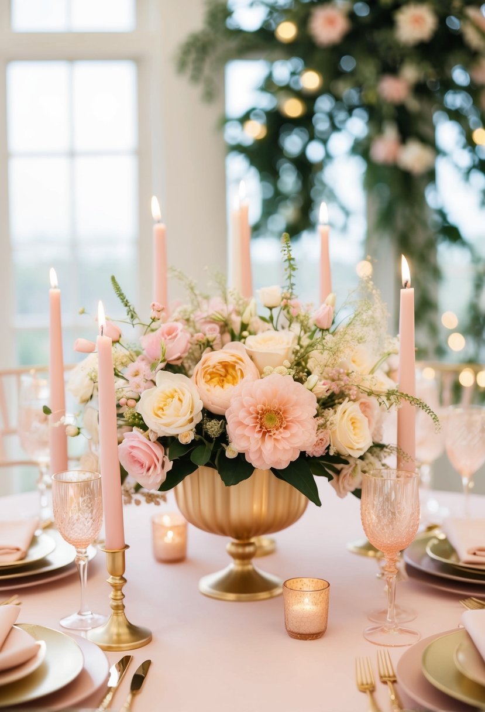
The distance from the camera to the gold candlestick holder @ (117,618) comes out to 1.33 m.
The crystal wine glass @ (390,539) lies at roughly 1.32 m from the camera.
Weighing the lit tealight candle @ (169,537) against the mercury glass votive @ (306,607) for camera distance, the nearer is the mercury glass votive.
The camera is separated from the fluted gold vase @ (240,526) by 1.43 m.
The estimated depth of the spot at pixel (47,567) from the camera is 1.49 m.
The depth of the pink taper candle @ (109,442) is 1.30 m.
The nearer to the camera, of the spot at pixel (471,438) and the spot at pixel (237,512), is the spot at pixel (237,512).
